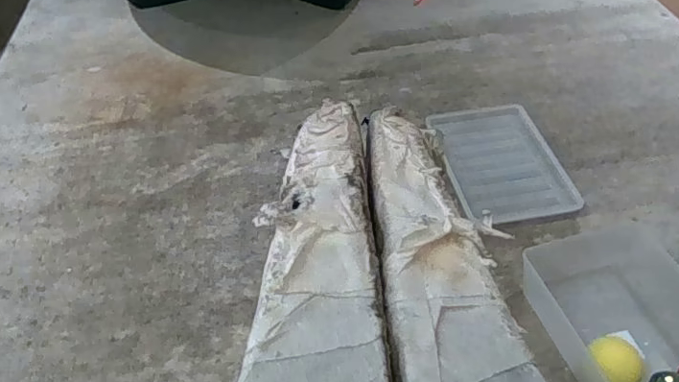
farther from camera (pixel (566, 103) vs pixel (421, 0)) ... pixel (421, 0)
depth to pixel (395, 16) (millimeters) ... 1444
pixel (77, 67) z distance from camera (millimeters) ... 1352
